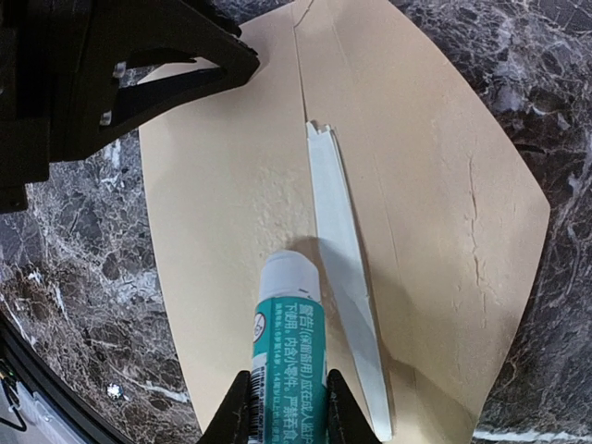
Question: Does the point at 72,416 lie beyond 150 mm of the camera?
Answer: Yep

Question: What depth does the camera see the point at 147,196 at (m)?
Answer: 0.151

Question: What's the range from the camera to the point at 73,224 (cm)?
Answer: 17.9

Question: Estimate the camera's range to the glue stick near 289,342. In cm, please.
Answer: 8.6

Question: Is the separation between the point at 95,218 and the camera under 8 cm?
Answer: Nope

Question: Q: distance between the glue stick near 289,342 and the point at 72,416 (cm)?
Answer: 26.6

